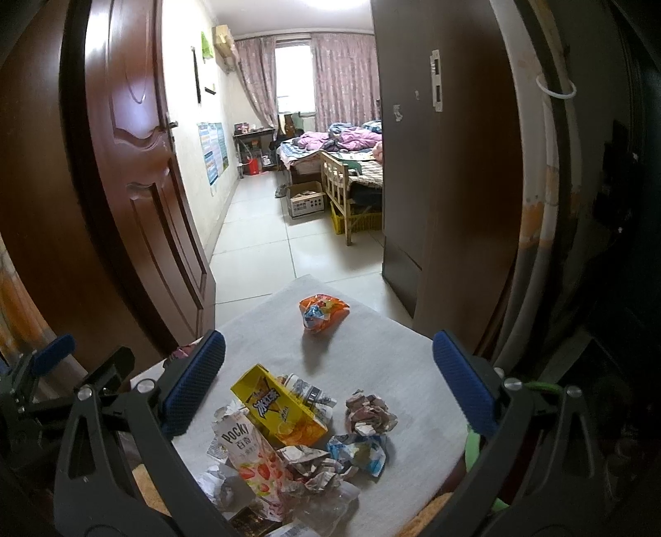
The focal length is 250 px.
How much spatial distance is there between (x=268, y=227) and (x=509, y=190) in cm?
200.9

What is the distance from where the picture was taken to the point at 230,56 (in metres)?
2.863

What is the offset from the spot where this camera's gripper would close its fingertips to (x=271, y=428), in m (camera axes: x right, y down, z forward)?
(-0.075, 0.186, 0.145)

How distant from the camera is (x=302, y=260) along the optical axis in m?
1.646

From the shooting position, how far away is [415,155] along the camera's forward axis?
0.785 m

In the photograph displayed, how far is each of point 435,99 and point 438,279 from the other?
42.0cm

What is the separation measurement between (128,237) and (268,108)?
14.037ft

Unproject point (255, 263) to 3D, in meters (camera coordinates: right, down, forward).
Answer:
(-0.491, 0.028, 1.670)

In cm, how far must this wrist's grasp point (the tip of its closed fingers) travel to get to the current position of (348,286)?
126.0

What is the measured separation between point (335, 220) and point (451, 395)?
163.6cm

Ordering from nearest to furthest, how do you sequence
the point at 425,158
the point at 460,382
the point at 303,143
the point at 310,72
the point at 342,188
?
the point at 460,382
the point at 425,158
the point at 342,188
the point at 303,143
the point at 310,72

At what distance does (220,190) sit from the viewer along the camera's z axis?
98.80 inches

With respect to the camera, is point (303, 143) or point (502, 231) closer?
point (502, 231)

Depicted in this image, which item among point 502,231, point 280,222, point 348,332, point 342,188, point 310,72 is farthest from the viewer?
point 310,72

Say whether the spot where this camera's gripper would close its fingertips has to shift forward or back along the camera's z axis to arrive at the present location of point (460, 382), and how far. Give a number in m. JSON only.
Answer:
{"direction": "back", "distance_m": 0.048}

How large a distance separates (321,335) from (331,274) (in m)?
0.971

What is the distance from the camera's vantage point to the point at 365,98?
4.029 meters

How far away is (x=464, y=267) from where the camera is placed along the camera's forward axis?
471 mm

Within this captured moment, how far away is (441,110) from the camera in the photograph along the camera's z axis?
1.359 ft

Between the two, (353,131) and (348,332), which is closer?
(348,332)

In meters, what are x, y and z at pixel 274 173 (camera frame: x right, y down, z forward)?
(-0.866, -1.393, 3.906)

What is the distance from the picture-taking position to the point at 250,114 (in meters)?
3.846

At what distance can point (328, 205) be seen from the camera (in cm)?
223.6

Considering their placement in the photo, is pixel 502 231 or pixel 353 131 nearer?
pixel 502 231

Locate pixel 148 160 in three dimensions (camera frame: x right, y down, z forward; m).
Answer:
(-0.631, -0.349, 0.683)

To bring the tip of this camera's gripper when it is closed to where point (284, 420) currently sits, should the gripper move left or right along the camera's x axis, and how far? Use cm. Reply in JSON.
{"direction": "left", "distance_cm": 5.7}

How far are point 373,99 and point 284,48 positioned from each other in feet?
6.360
